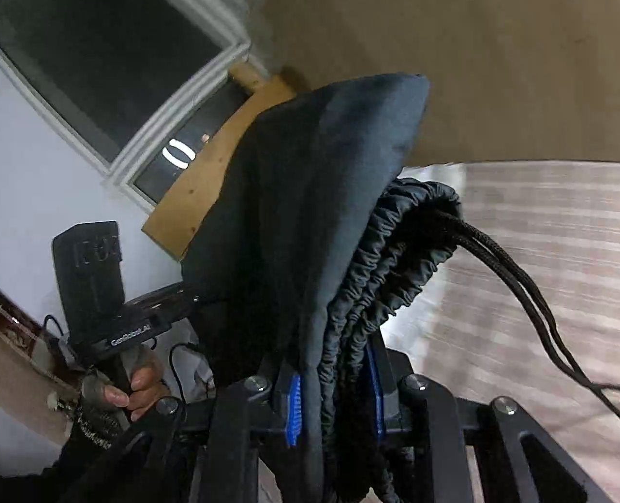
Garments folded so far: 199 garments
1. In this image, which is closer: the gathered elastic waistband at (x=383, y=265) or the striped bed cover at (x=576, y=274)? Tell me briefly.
Looks like the gathered elastic waistband.
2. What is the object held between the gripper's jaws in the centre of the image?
It is a dark fabric item with a gathered edge.
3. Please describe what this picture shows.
A gripper holds up a dark fabric item with a gathered edge and hanging cords, while a hand holds another device on the left and a striped cloth lies in the background.
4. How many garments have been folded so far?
199 garments
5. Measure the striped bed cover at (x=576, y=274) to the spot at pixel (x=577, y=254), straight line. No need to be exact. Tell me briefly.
Close to 23 mm.
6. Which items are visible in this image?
Dark fabric item, cords, gripper, handheld device, hand, striped cloth, window
